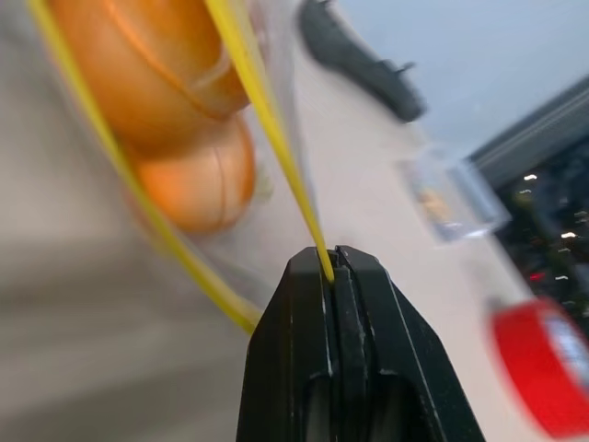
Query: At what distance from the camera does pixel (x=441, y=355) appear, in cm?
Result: 6 centimeters
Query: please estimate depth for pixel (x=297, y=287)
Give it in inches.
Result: 3 inches
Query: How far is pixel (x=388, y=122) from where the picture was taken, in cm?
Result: 44 centimeters
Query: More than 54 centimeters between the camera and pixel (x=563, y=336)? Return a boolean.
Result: False
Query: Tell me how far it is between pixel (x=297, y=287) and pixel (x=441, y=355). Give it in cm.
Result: 3 centimeters
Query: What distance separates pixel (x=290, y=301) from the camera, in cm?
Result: 7 centimeters
